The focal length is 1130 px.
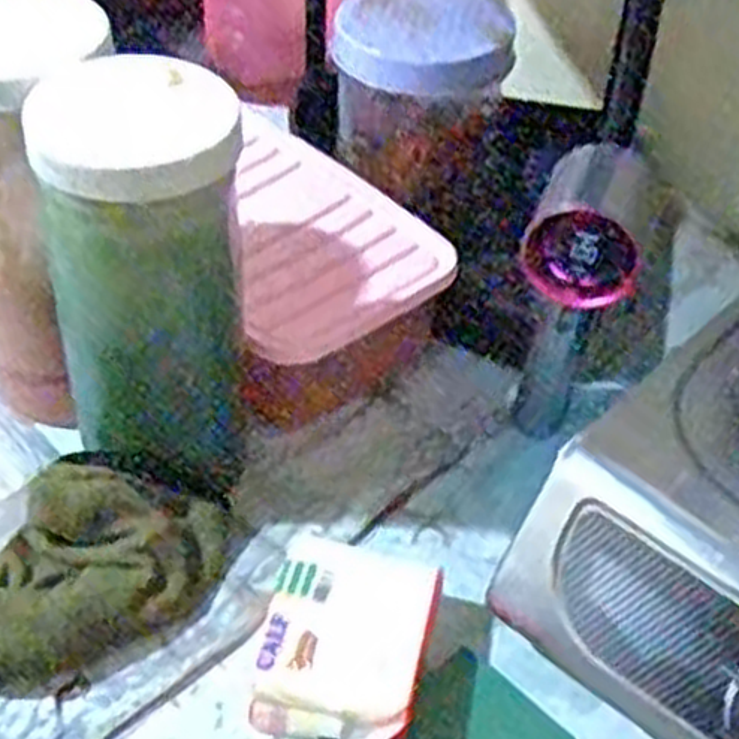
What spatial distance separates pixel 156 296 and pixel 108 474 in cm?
10.4

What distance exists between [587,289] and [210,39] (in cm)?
45.2

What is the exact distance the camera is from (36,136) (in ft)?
1.557

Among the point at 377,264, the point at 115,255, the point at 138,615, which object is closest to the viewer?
the point at 115,255

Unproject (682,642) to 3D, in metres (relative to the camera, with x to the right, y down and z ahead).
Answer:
(0.132, 0.115, 0.473)

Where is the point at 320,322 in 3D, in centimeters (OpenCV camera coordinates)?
(-2.7, -2.5, 62.0)

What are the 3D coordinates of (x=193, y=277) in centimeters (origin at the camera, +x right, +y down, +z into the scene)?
(-8.0, -4.1, 51.9)

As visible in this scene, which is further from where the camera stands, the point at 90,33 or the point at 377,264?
the point at 377,264

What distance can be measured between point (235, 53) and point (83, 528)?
0.494 metres

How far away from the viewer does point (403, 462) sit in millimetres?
634

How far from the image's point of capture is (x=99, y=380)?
53.9 centimetres

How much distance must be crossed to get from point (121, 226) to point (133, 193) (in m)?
0.015

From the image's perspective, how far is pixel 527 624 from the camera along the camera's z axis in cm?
50.7

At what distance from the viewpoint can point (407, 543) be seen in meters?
0.583

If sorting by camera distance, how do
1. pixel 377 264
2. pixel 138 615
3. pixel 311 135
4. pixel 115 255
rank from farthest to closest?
pixel 311 135 → pixel 377 264 → pixel 138 615 → pixel 115 255

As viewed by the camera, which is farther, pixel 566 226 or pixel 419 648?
pixel 566 226

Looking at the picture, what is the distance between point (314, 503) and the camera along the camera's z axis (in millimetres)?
597

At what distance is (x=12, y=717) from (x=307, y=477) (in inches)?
7.91

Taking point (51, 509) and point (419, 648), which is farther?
point (51, 509)

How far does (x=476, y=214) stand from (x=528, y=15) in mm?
192

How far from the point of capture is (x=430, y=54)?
0.709m

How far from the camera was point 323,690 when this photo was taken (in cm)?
48.1

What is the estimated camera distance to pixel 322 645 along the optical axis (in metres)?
0.496
